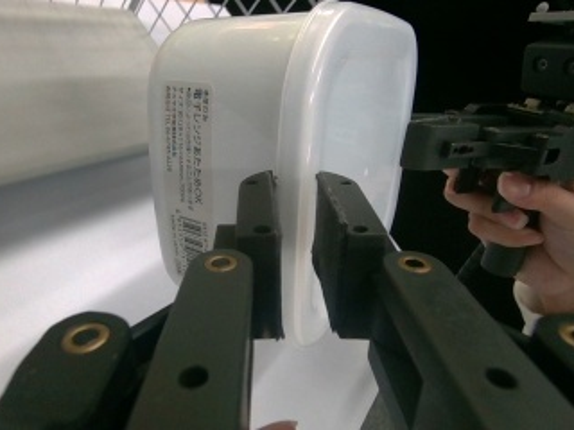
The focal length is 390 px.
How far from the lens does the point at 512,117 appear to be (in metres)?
0.244

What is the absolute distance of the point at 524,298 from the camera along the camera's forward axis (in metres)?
0.317

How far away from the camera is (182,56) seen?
0.152 meters

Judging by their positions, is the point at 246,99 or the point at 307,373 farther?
the point at 307,373

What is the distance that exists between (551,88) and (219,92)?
0.206 metres

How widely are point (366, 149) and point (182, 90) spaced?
8.8cm

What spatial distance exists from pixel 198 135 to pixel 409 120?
0.386 ft

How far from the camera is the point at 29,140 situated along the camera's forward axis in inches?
9.97

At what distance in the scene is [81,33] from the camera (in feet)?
1.084

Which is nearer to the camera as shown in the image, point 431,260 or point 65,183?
point 431,260

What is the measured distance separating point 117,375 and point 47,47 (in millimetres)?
335

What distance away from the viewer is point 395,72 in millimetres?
183

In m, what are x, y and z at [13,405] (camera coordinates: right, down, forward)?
(-0.034, 0.024, 0.046)

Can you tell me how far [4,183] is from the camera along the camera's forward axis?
23.8cm

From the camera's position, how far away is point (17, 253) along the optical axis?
23.0 cm

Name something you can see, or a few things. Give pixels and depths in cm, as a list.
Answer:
- printed label [194,169]: 15.7 cm

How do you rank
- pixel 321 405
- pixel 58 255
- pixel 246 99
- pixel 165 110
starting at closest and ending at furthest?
1. pixel 246 99
2. pixel 165 110
3. pixel 58 255
4. pixel 321 405

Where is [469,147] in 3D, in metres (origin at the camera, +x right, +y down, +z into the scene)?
(0.098, -0.036, 0.214)
